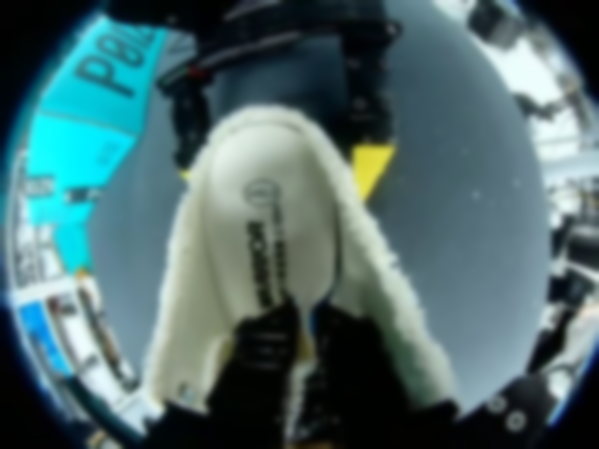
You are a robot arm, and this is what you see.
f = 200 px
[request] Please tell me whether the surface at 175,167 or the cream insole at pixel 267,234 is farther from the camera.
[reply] the surface at 175,167
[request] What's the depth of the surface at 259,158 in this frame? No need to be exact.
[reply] 85 millimeters
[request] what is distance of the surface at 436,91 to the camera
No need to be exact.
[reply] 90 millimeters
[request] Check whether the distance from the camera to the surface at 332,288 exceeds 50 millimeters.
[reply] yes
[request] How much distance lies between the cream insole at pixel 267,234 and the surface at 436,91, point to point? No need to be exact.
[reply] 150 millimeters
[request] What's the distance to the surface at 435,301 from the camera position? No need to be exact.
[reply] 101 millimeters
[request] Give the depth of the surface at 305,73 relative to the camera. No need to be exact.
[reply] 110 millimeters
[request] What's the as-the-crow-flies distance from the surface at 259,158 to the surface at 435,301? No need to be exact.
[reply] 133 millimeters
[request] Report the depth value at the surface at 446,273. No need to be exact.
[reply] 99 millimeters
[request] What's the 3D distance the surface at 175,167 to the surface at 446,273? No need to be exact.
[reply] 219 millimeters
